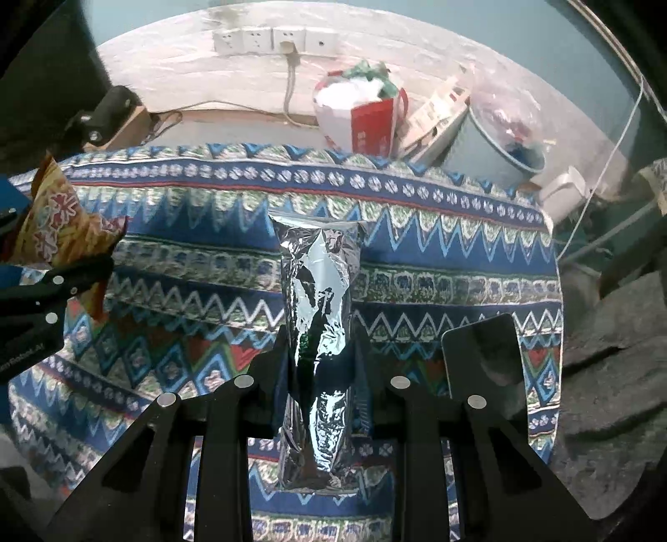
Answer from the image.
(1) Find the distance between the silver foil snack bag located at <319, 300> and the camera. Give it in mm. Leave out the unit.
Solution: 104
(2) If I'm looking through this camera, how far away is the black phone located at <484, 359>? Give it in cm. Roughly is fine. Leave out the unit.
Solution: 16
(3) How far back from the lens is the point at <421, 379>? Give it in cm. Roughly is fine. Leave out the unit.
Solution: 17
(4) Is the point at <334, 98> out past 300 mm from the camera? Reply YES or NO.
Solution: YES
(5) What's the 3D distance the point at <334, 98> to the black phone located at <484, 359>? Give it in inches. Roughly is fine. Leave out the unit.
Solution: 20
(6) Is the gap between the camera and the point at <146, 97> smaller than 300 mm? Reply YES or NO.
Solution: NO
